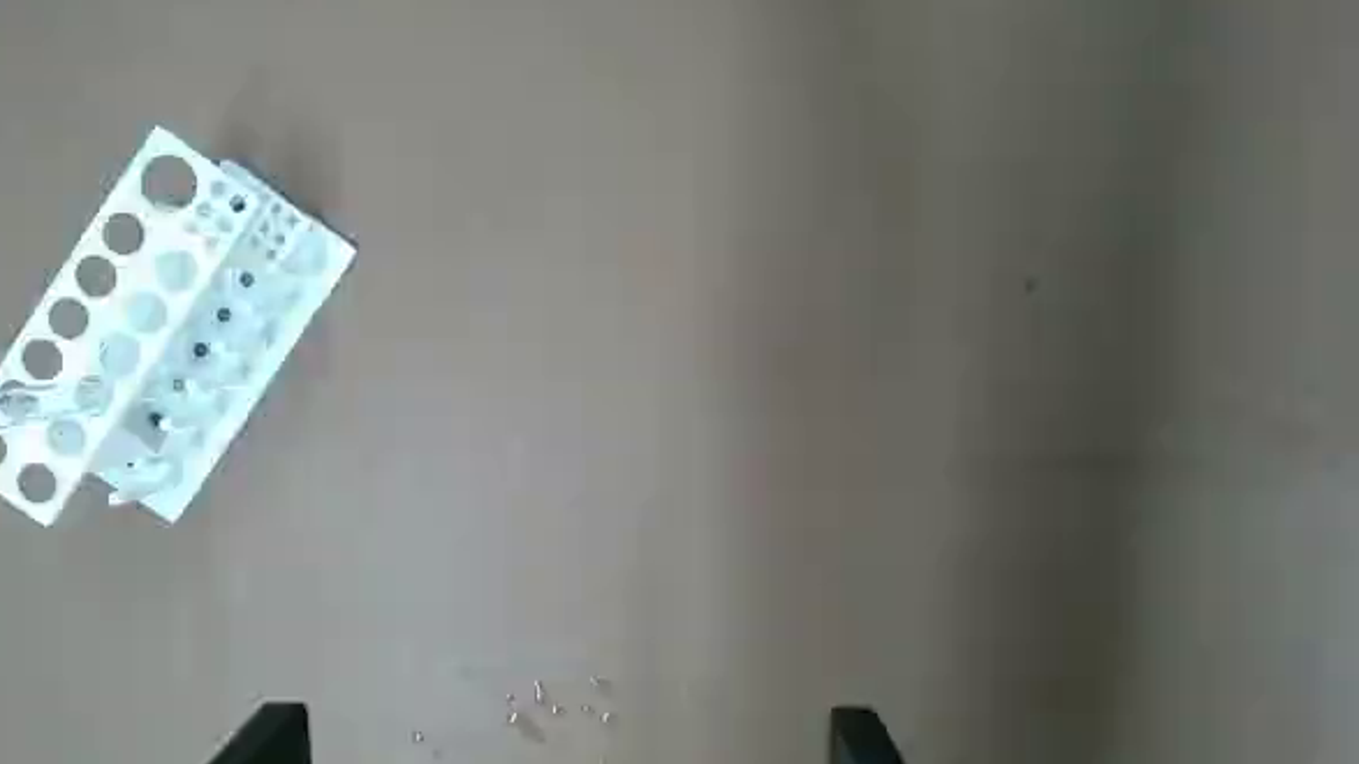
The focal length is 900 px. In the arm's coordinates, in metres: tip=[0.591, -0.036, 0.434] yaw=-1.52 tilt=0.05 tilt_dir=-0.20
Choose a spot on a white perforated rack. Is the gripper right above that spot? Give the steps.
White perforated rack: at (193, 283)
Where the gripper would land: (612, 455)
Offset right in the image: about -0.223 m
Offset up in the image: about 0.104 m
Image right, in the arm's axes = (cos(yaw), sin(yaw)) = (cos(-1.52), sin(-1.52)) = (0.051, -0.999)
Image up, in the arm's axes = (-sin(yaw), cos(yaw)) = (0.999, 0.051)
Move = offset right * image right + offset up * image up = -0.223 * (0.051, -0.999) + 0.104 * (0.999, 0.051) = (0.093, 0.228) m
Goal = tip + move = (0.591, -0.036) + (0.093, 0.228) = (0.684, 0.192) m
Length of the move = sqrt(0.093^2 + 0.228^2) = 0.246 m
Lined up (within 0.02 m)? 0.246 >= 0.02, so no
